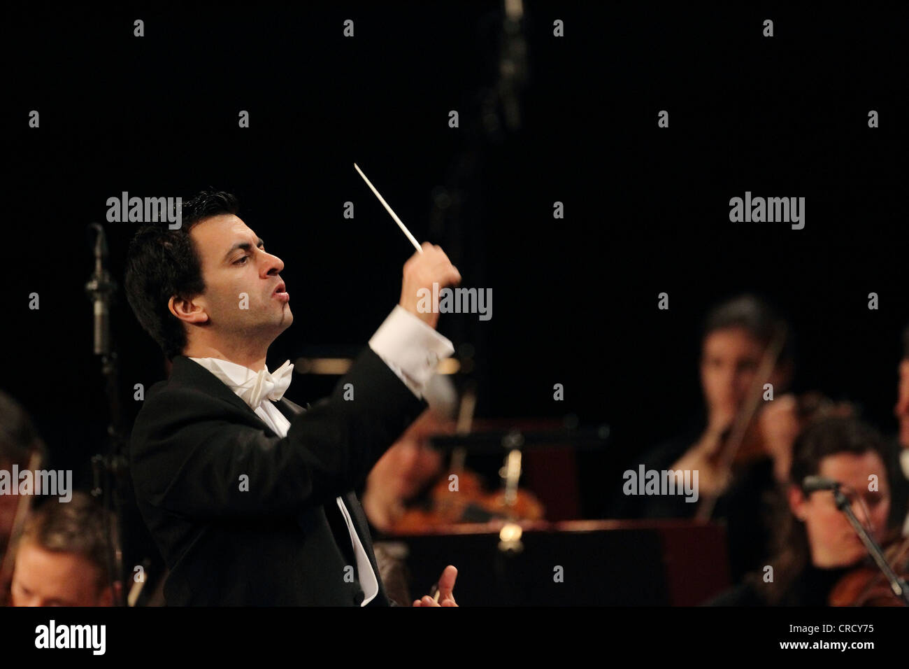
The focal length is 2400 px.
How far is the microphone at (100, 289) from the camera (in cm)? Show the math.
Edges: (100, 224), (100, 356)
Physical size across the line of sight ≈ 31.5 cm
Apparent size = 356 − 224 = 132 px
Distance from the camera = focal length × physical size ÷ apparent size = 2400 × 31.5 ÷ 132 = 572.7 cm
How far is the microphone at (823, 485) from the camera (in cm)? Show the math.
Edges: (801, 487), (839, 484)
Physical size across the line of sight ≈ 8.8 cm
Apparent size = √((839 − 801)² + (487 − 484)²) = 38 px
Distance from the camera = focal length × physical size ÷ apparent size = 2400 × 8.8 ÷ 38 = 555.8 cm
